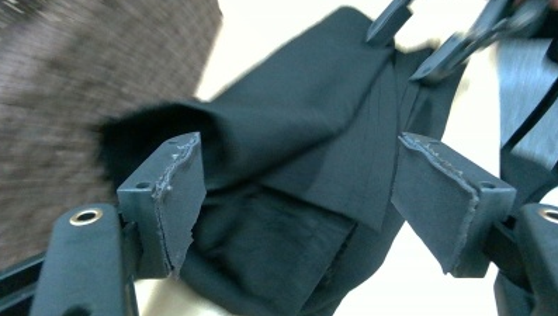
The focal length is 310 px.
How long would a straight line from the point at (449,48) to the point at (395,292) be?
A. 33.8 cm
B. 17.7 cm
B
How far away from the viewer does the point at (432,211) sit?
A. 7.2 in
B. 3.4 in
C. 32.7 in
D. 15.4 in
B
